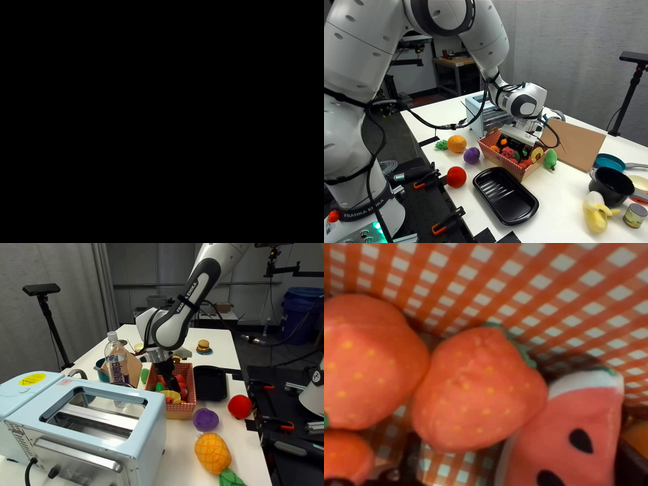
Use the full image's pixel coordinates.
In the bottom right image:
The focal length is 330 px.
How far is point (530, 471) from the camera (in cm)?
13.9
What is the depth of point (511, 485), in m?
0.14
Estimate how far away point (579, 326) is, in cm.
12.5
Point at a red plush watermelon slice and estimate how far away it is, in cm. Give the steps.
Pixel: (557, 449)
Opposite edges: (506, 442), (616, 449)
Apparent span = √((616 − 506)² + (449 − 442)²) = 110 px
Actual span ≈ 4.5 cm
Distance from the camera = focal length × actual span / apparent span = 330 × 4.5 / 110 = 13.5 cm
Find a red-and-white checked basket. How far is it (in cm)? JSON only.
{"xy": [606, 306], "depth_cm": 11.0}
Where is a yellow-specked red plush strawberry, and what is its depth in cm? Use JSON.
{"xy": [478, 389], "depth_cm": 13.1}
